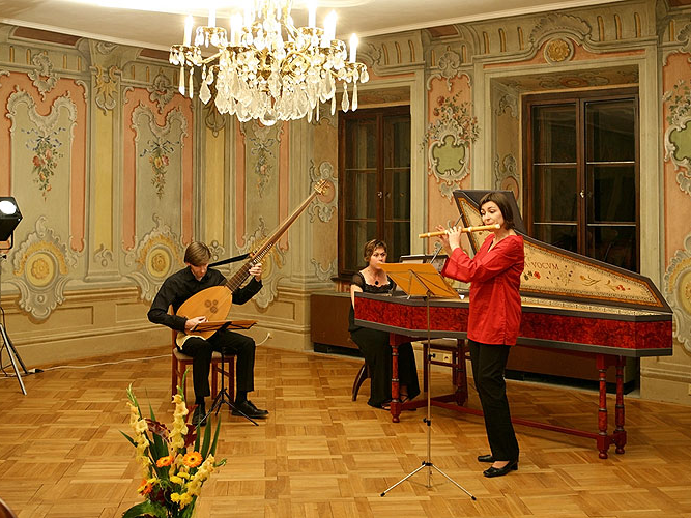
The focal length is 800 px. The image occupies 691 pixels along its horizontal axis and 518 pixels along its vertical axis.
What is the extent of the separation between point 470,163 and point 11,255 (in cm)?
421

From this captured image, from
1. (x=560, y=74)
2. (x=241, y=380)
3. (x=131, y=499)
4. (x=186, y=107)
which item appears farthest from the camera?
(x=186, y=107)

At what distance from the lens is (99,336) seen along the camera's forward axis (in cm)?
800

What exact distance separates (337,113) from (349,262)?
61.0 inches

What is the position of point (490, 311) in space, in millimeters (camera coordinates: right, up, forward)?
(775, -280, 4300)

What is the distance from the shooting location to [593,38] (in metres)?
6.28

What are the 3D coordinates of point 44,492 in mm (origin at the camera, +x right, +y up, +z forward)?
(-1501, -1163, 4009)

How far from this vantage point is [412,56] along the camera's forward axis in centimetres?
729

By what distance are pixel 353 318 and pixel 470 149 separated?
6.49 feet

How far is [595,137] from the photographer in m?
6.78

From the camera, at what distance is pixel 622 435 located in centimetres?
470

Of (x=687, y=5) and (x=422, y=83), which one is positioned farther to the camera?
(x=422, y=83)

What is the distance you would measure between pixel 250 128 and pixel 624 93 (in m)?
3.79

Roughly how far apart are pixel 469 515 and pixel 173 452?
1.94 meters

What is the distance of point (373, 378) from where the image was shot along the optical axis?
5.87m

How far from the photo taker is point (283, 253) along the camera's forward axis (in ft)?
27.1

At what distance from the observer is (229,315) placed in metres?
8.56

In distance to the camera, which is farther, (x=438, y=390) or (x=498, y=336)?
(x=438, y=390)

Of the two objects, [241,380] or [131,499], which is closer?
[131,499]

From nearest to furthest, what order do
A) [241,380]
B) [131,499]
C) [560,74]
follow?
[131,499] < [241,380] < [560,74]

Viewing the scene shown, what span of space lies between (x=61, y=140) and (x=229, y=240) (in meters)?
2.02

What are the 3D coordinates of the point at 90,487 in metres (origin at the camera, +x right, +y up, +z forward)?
(-1.29, -1.16, 4.08)

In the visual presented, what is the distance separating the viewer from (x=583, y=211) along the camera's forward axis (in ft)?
22.2
